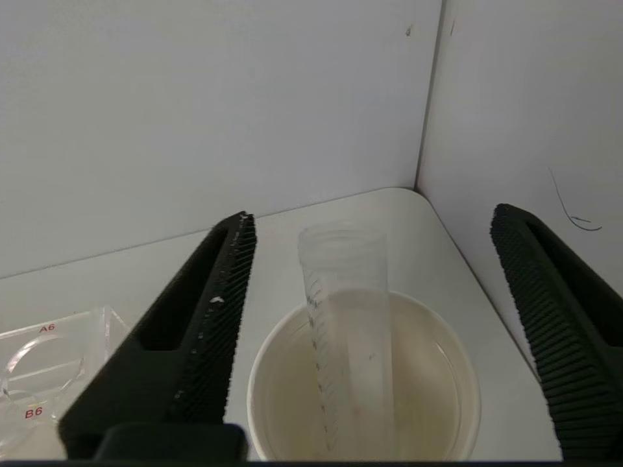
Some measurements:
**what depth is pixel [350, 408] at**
approx. 6.0 in

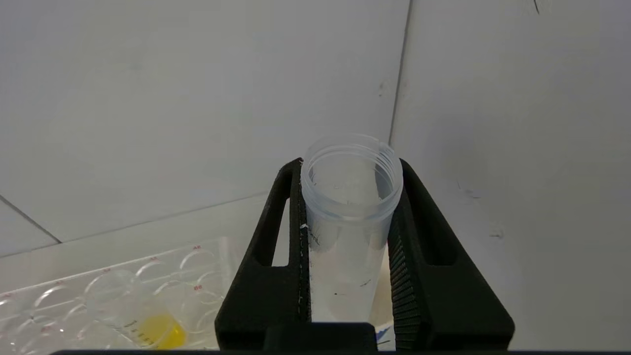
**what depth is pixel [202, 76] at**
approx. 10.6 in

